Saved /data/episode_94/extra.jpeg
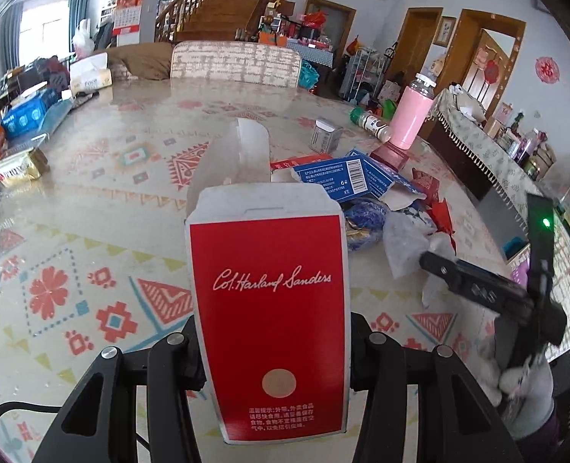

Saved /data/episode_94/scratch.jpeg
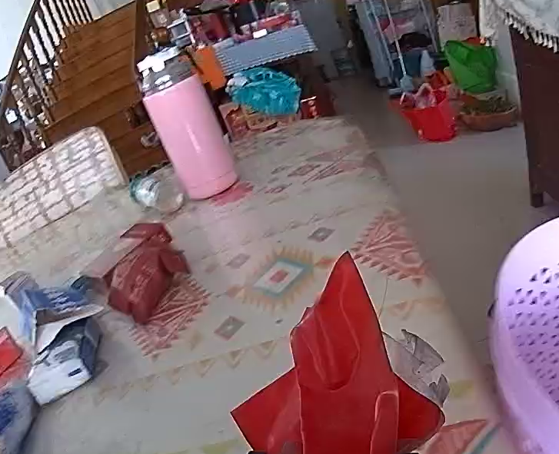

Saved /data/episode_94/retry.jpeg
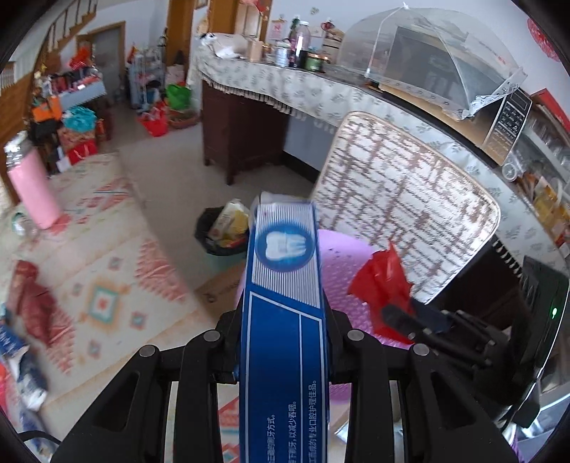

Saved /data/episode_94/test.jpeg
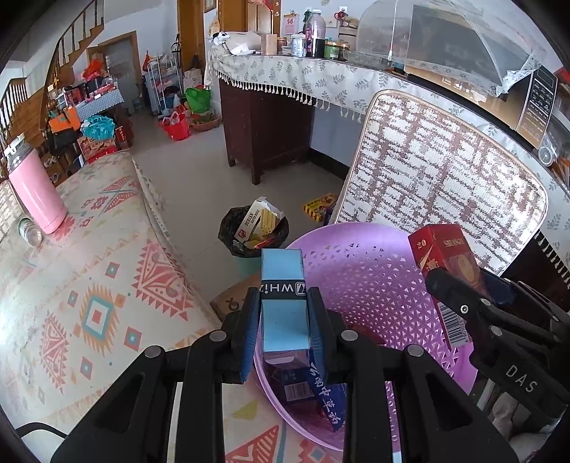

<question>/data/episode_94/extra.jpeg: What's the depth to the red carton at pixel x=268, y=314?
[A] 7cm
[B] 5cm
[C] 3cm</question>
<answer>[A] 7cm</answer>
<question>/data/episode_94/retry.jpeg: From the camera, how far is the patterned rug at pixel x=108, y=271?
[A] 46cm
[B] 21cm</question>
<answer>[B] 21cm</answer>
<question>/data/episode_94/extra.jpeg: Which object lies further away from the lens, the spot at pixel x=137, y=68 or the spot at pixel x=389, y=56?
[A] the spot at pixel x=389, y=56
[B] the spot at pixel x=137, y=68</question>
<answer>[A] the spot at pixel x=389, y=56</answer>
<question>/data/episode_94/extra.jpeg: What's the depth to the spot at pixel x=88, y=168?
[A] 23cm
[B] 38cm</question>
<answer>[A] 23cm</answer>
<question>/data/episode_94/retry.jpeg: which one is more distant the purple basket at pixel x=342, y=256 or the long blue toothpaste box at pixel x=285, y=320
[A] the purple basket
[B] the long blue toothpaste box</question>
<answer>[A] the purple basket</answer>
